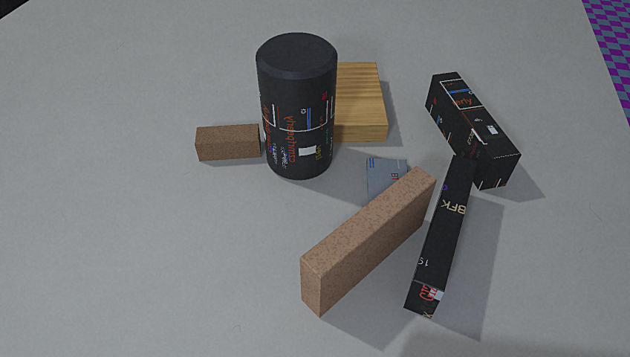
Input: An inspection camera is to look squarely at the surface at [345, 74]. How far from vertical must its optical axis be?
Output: 0 deg
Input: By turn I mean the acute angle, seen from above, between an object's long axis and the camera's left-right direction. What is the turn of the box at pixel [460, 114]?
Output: 77 deg
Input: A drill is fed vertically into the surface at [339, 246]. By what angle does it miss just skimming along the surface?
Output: 90 deg
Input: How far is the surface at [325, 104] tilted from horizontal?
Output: 90 deg
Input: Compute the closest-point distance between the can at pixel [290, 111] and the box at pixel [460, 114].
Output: 12.3 cm
